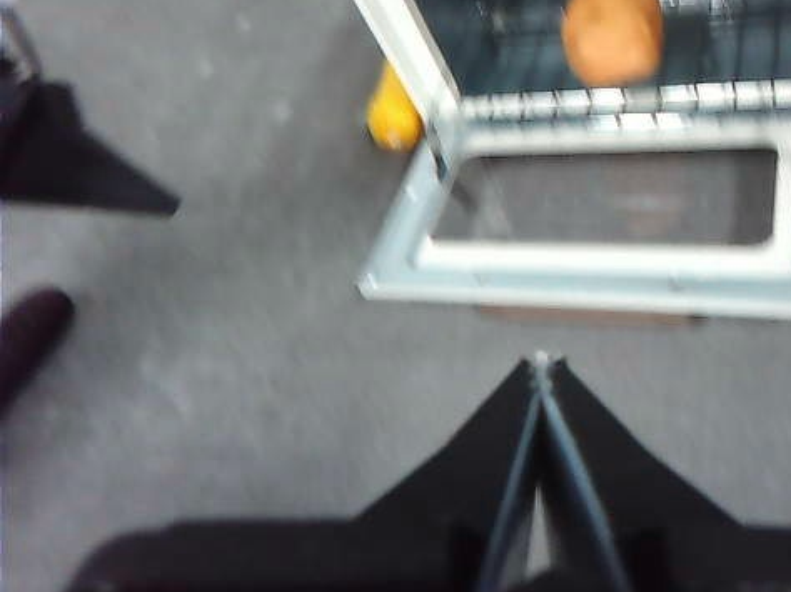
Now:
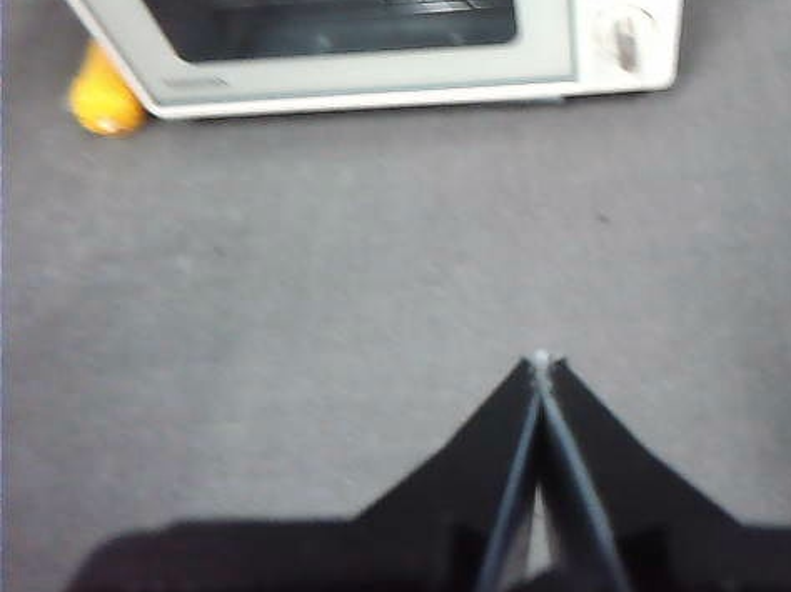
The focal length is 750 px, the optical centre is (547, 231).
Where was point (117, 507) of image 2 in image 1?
[384, 479]
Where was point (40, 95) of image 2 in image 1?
[340, 111]
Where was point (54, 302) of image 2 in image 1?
[343, 291]
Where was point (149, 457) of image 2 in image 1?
[412, 438]
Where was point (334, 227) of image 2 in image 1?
[582, 243]
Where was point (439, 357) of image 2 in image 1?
[678, 380]
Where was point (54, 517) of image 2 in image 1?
[332, 480]
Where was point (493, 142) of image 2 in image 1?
[741, 168]
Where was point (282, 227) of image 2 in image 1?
[535, 240]
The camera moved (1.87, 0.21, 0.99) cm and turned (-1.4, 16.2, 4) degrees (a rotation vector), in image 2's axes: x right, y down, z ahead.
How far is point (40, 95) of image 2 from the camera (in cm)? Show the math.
Match in image 1: (340, 111)
Lens distortion: small
Corrected for the turn = (340, 111) rotated by (1.4, -16.2, -4) degrees = (73, 100)
Shift in x = 73 − 40 = 33 px
Pixels from centre = 73 − 547 = -474 px
Depth = (focal length × move right − pixels from centre × move ahead) / shift = (750 × 1.87 − (-474) × 0.99) / 33 = (1402.5 − (-469.26)) / 33 = 1871.76 / 33 = 56.7 cm
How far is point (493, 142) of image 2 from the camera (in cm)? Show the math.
Match in image 1: (741, 168)
Lens distortion: small
Corrected for the turn = (741, 168) rotated by (1.4, -16.2, -4) degrees = (520, 146)
Shift in x = 520 − 493 = 27 px
Pixels from centre = 520 − 547 = -27 px
Depth = (focal length × move right − pixels from centre × move ahead) / shift = (750 × 1.87 − (-27) × 0.99) / 27 = (1402.5 − (-26.73)) / 27 = 1429.23 / 27 = 52.9 cm
